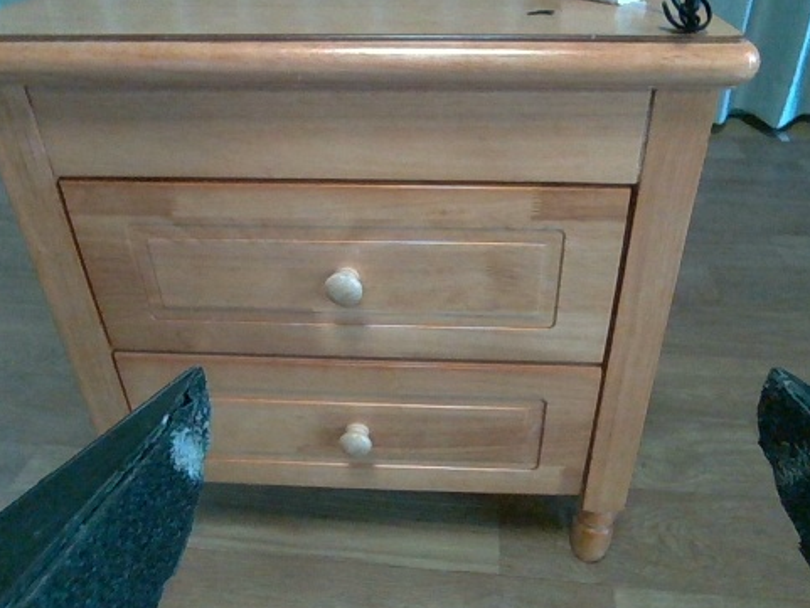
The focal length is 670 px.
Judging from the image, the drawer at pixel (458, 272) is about 0.367 m long.
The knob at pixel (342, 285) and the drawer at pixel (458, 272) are 0.078 m apart.
